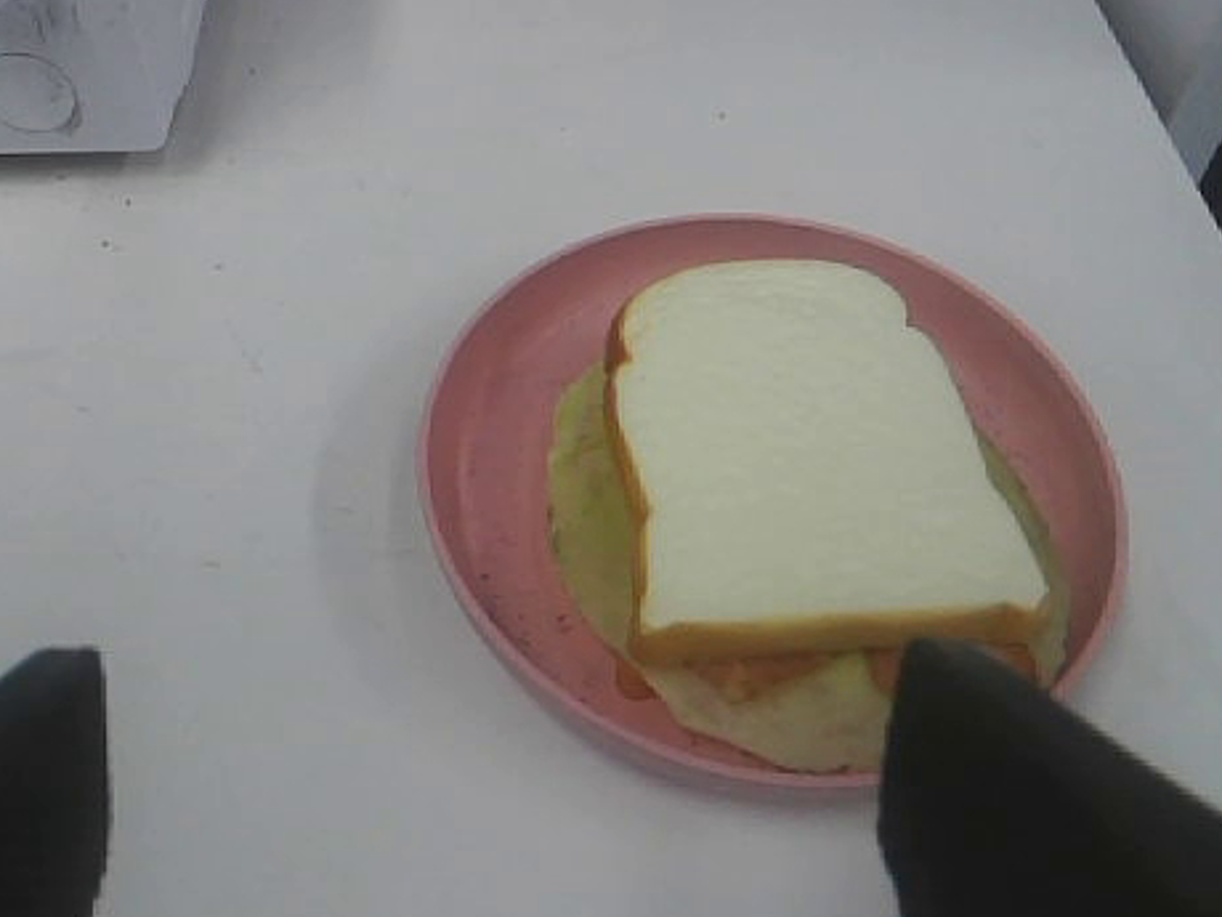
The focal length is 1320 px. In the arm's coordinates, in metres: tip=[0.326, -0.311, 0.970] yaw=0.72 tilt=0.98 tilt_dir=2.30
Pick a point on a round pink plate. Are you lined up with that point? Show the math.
Round pink plate: pixel (535, 338)
Spot straight below the gripper: below the image
Error right in the image ≈ 0.017 m
Error up in the image ≈ 0.235 m
Image right, in the arm's axes = (cos(yaw), sin(yaw)) = (cos(0.72), sin(0.72)) = (0.752, 0.659)
Image up, in the arm's axes = (-sin(yaw), cos(yaw)) = (-0.659, 0.752)
Move = error right · image right + error up · image up = 0.017 · (0.752, 0.659) + 0.235 · (-0.659, 0.752) = (-0.142, 0.188) m
New position = tip + move = (0.326, -0.311) + (-0.142, 0.188) = (0.184, -0.123) m
Distance to move = √((-0.142)² + 0.188²) = 0.236 m
Lined up (within 0.02 m)? 0.236 ≥ 0.02, so no
